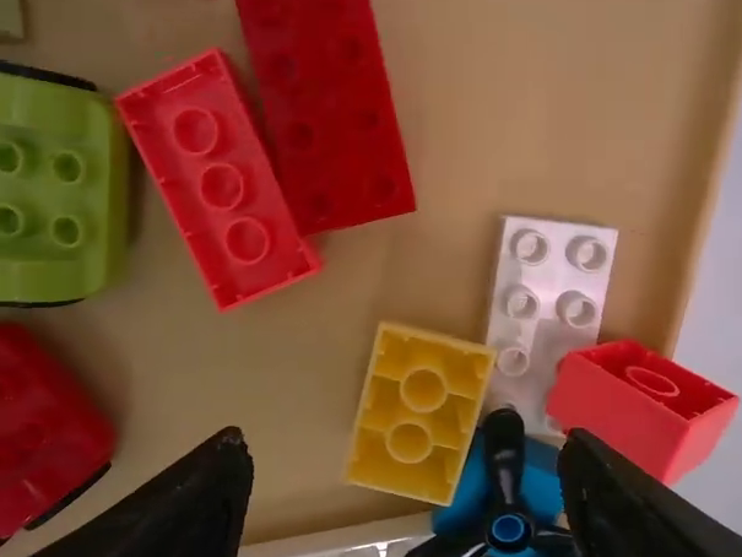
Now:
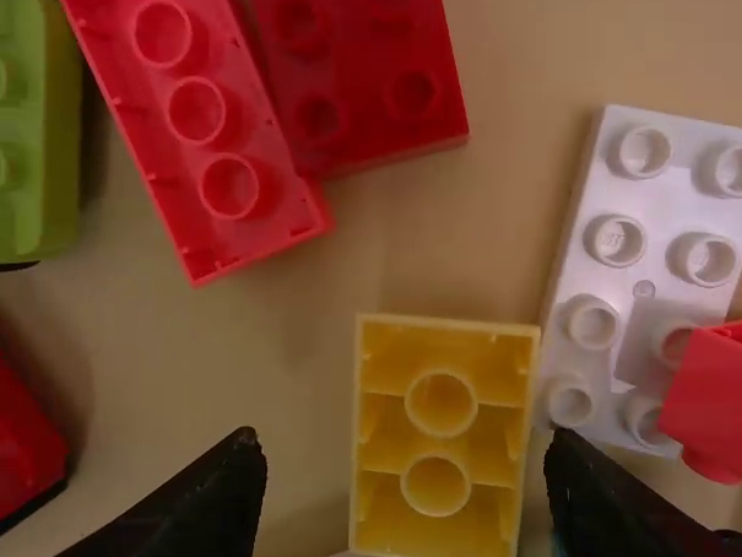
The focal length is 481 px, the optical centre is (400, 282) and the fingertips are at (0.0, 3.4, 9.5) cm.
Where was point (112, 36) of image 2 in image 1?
[157, 132]
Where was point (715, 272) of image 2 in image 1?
[583, 320]
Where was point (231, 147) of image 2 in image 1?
[247, 213]
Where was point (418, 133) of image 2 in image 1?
[385, 214]
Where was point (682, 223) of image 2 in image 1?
[561, 289]
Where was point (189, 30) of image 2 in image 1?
[216, 131]
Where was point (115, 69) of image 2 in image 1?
[160, 157]
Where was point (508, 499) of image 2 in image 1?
[454, 457]
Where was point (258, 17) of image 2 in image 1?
[275, 136]
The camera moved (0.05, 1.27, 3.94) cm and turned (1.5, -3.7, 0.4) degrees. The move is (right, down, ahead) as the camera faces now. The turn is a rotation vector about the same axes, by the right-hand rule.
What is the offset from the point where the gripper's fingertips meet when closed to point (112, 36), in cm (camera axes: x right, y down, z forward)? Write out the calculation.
Match in image 1: (157, 132)
Lens distortion: small
Corrected for the turn = (157, 132) rotated by (-1.5, 3.7, -0.4) degrees = (196, 151)
Shift in y = 151 − 36 = 115 px
Pixels from centre = 151 − 282 = -131 px
Depth = (focal length × move down − pixels from centre × move ahead) / shift = (481 × 1.27 − (-131) × 3.94) / 115 = (610.87 − (-516.14)) / 115 = 1127.01 / 115 = 9.8 cm
Right of the camera = (x − centre x) × depth / focal length = (112 − 400) × 9.8 / 481 = -5.9 cm
Down from the camera = (y − centre y) × depth / focal length = (36 − 282) × 9.8 / 481 = -5.0 cm
From the fingertips = (right, down, depth) − fingertips = (-5.9, -5.0, 9.8) − (0.0, 3.4, 9.5) = (-5.9, -8.4, 0.3) cm
Between the fingers? no
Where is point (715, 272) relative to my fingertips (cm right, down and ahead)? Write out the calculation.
Match in image 1: (583, 320)
Lens distortion: small
Corrected for the turn = (583, 320) rotated by (-1.5, 3.7, -0.4) degrees = (620, 332)
Shift in x = 620 − 715 = -95 px
Pixels from centre = 620 − 400 = 220 px
Depth = (focal length × move right − pixels from centre × move ahead) / shift = (481 × 0.05 − 220 × 3.94) / (-95) = (24.05 − 866.8) / (-95) = -842.75 / (-95) = 8.9 cm
Right of the camera = (x − centre x) × depth / focal length = (715 − 400) × 8.9 / 481 = 5.8 cm
Down from the camera = (y − centre y) × depth / focal length = (272 − 282) × 8.9 / 481 = -0.2 cm
From the fingertips = (right, down, depth) − fingertips = (5.8, -0.2, 8.9) − (0.0, 3.4, 9.5) = (5.8, -3.6, -0.6) cm
Between the fingers? no
